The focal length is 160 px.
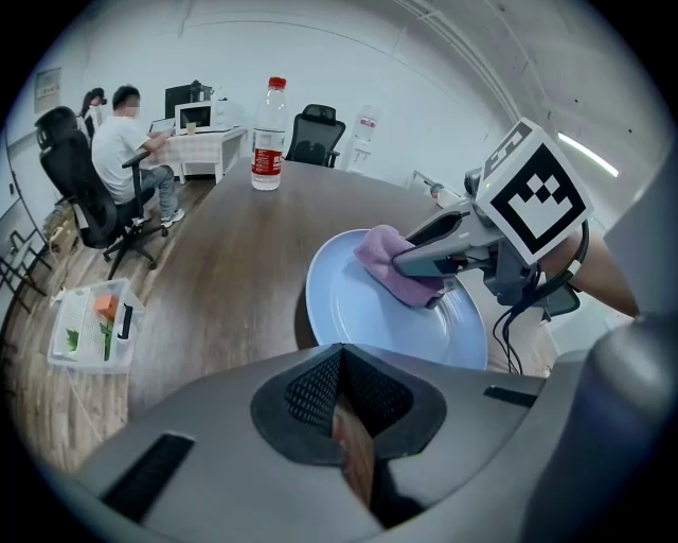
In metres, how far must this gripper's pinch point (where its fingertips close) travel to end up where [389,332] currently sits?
0.08

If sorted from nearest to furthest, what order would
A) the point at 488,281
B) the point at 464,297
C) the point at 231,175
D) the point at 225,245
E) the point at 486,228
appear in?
the point at 486,228
the point at 488,281
the point at 225,245
the point at 464,297
the point at 231,175

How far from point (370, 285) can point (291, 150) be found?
6.266 ft

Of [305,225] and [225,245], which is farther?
[305,225]

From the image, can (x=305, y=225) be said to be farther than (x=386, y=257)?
Yes

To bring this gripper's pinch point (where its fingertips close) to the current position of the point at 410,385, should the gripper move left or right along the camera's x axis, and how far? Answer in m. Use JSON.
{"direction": "right", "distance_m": 0.020}

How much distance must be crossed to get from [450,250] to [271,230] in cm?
23.8

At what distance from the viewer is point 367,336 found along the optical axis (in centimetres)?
16.0

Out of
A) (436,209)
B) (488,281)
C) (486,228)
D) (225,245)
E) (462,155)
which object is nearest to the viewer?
(486,228)

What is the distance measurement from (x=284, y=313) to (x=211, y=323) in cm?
7.4

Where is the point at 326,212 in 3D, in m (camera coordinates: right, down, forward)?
(-0.029, -0.117, 0.322)

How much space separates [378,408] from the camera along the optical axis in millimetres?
67

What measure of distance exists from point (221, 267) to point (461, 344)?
0.33 metres

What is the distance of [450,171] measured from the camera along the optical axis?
2.57 m

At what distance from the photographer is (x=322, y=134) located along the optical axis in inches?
54.17

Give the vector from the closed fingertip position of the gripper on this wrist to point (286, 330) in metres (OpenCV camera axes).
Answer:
(-0.061, 0.006, 0.037)

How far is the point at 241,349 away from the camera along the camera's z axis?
121mm

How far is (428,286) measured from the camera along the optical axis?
179mm

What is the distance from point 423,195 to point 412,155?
7.561 ft

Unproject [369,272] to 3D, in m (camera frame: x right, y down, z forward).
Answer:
(0.039, 0.004, 0.221)

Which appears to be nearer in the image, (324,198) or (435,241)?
(435,241)

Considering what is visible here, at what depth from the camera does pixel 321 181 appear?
1.460ft

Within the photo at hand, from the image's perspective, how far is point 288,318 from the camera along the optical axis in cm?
15.5

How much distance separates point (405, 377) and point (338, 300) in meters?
0.12

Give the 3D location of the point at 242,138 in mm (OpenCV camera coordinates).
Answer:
(-1347, -1788, 1622)

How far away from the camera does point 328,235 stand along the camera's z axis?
0.27 meters

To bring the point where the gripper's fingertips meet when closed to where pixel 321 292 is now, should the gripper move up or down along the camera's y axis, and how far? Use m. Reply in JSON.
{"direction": "up", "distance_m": 0.030}
